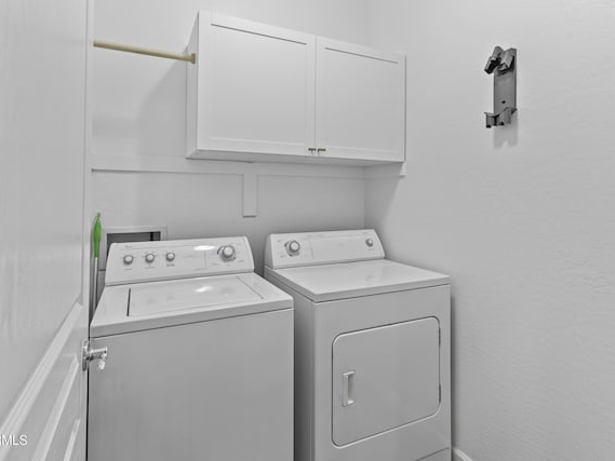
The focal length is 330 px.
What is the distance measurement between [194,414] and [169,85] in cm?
161

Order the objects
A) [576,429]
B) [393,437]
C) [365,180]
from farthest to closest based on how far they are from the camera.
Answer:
1. [365,180]
2. [393,437]
3. [576,429]

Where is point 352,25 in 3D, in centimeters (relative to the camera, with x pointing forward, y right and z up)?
(226, 31, 142)

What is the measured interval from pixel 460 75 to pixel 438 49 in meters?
0.24

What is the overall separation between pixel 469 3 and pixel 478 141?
67cm

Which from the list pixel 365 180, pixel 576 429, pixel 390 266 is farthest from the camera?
pixel 365 180

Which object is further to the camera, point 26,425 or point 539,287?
point 539,287

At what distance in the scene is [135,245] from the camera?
153 centimetres

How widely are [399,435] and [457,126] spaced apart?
4.85ft

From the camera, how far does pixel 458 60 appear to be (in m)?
1.63

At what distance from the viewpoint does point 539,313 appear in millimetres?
1315

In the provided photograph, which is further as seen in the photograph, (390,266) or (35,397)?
(390,266)

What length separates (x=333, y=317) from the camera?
133 centimetres

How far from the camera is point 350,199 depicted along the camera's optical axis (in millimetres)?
2307

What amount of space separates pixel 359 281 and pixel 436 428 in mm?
800

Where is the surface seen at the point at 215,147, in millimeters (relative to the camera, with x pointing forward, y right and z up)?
(1515, -433, 391)

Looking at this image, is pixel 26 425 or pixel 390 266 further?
pixel 390 266

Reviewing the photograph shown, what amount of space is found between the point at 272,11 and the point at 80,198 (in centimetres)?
184

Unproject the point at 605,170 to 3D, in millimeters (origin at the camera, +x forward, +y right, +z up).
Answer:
(1122, 991, 202)

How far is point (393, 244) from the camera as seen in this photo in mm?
2078

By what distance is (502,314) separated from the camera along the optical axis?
145 cm

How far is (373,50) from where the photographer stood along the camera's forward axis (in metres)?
1.87

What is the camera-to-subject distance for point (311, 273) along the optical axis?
1.68m
